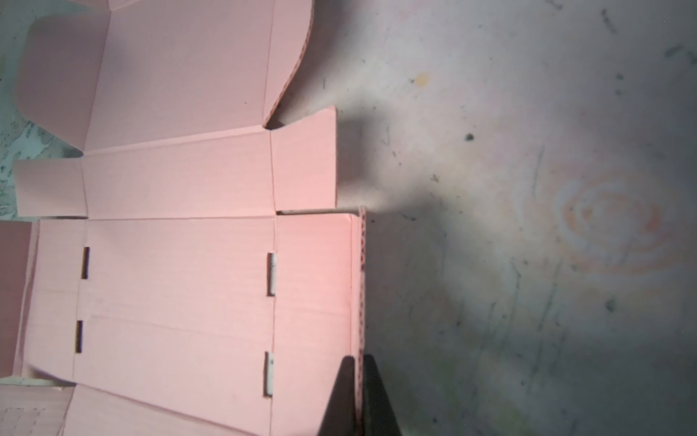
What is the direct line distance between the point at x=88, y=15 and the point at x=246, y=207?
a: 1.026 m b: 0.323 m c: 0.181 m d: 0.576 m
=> c
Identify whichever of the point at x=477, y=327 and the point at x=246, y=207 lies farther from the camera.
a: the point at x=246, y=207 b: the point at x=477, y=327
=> a
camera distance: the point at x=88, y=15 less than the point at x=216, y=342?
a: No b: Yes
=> a
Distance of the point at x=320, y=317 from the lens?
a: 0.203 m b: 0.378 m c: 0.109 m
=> c
